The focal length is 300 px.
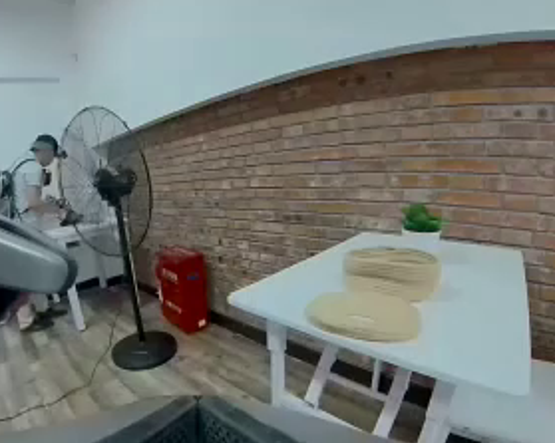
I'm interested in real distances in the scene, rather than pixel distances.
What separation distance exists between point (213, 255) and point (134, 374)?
0.91 meters

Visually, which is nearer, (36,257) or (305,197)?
(36,257)

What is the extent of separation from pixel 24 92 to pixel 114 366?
268.7cm

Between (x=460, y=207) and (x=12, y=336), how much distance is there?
9.646 feet

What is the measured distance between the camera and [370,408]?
48.30 inches

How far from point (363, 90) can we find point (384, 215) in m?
0.52

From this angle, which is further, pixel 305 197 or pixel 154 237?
pixel 154 237

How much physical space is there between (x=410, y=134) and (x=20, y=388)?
7.641 ft

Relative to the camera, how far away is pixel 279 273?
862 millimetres

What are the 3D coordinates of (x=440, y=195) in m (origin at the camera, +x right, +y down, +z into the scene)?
(0.620, -0.103, 1.141)

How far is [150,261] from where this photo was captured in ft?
8.18

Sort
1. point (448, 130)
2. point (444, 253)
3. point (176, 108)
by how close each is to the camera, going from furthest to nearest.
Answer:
1. point (176, 108)
2. point (448, 130)
3. point (444, 253)

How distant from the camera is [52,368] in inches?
54.43

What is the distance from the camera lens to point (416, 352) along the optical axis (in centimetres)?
47.4

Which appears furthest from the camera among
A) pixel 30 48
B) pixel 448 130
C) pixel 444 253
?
pixel 30 48

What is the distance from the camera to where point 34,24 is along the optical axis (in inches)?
83.84

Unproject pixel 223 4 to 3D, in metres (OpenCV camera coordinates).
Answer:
(-0.219, -1.119, 1.382)

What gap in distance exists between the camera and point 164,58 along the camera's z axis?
1.71 meters

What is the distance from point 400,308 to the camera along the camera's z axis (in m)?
0.59

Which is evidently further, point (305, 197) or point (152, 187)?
point (152, 187)

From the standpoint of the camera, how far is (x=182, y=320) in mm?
1900

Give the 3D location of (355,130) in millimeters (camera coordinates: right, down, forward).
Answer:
(333, -384, 1293)

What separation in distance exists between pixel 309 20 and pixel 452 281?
1088mm
